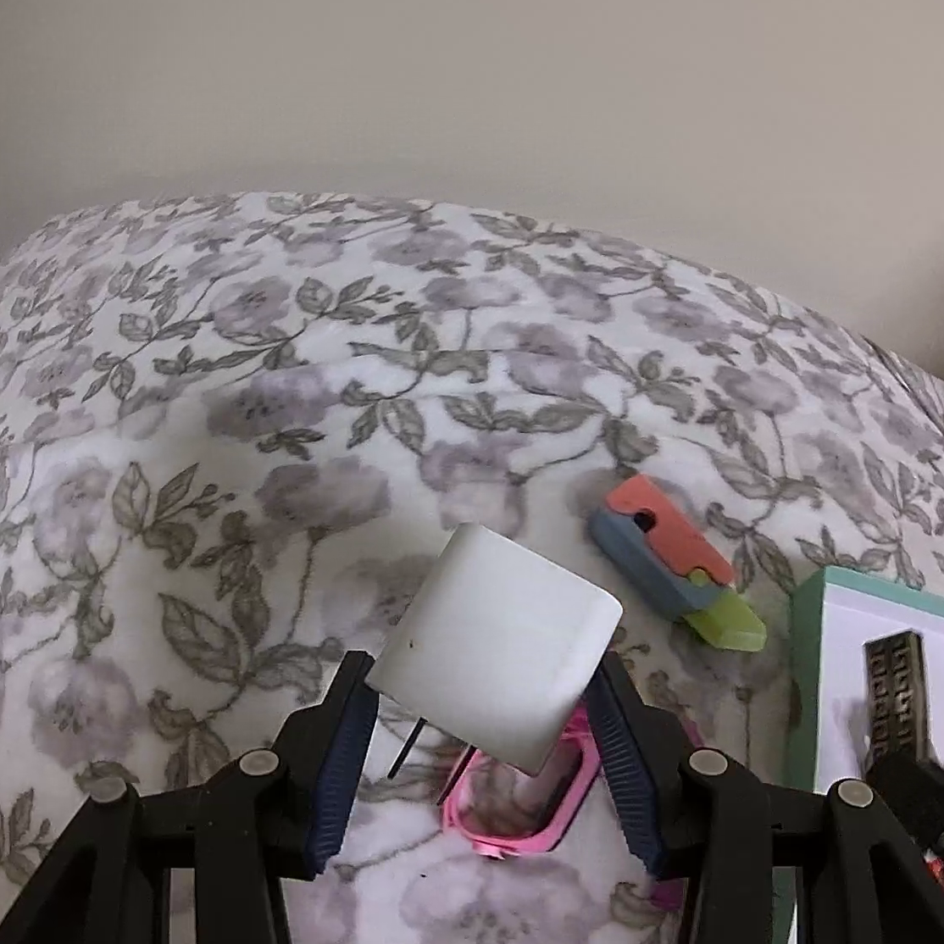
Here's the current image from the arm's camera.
Query: If each object's y is its pixel distance from the top edge of the image, which is nearer zero, the pink rubber wristband or the white plastic cube-shaped charger block @ 504,635?
Result: The white plastic cube-shaped charger block.
Query: To bring the camera into contact with one of the pink rubber wristband or the white plastic cube-shaped charger block @ 504,635, which needs less travel?
Result: The white plastic cube-shaped charger block.
Query: When a scanner sweeps this picture from top to bottom, does it reach the pink rubber wristband later than the white plastic cube-shaped charger block @ 504,635?
Result: Yes.
